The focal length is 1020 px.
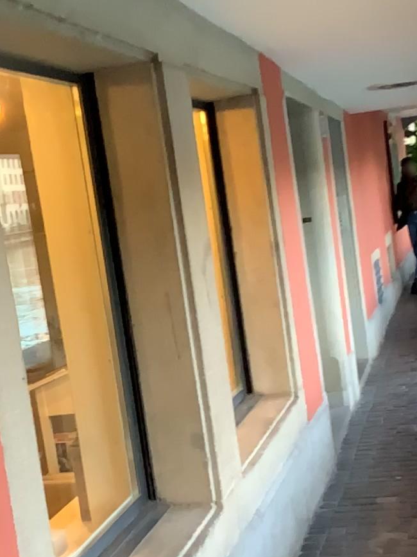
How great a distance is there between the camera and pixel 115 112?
310 cm

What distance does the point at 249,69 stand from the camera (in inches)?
177

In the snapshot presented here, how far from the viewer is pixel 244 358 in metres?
4.69

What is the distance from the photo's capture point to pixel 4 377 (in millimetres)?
1850

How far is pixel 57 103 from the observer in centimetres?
321

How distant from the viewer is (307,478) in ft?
15.1

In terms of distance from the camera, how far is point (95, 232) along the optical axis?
3.18 meters

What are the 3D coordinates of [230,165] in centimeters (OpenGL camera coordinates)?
(10, 50, -454)

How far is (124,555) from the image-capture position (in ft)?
9.07

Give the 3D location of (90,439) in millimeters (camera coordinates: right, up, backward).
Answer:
(-372, -511, -3216)

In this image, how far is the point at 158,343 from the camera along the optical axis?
3.15 metres
